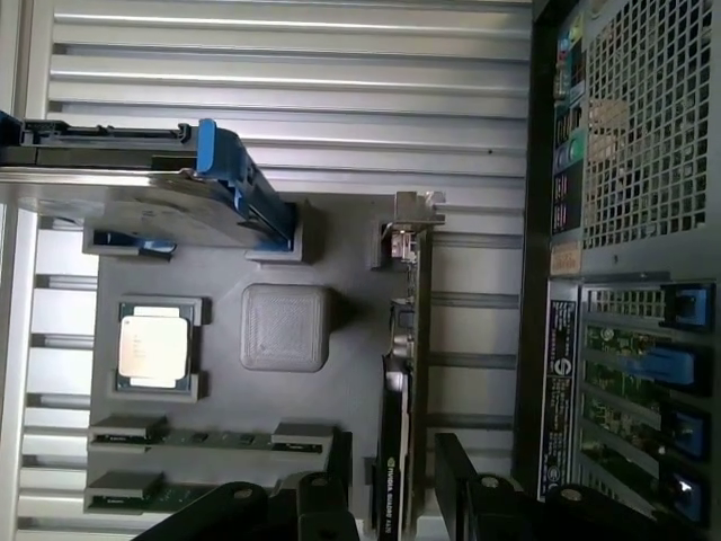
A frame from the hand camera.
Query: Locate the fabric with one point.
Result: I can't see the fabric here.
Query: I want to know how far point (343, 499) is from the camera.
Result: 3.5 inches from the camera.
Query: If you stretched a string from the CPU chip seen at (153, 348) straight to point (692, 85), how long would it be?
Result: I'd say 11.6 inches.
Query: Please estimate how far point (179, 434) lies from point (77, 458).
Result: Roughly 3.2 inches.
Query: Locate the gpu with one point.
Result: (400, 373)
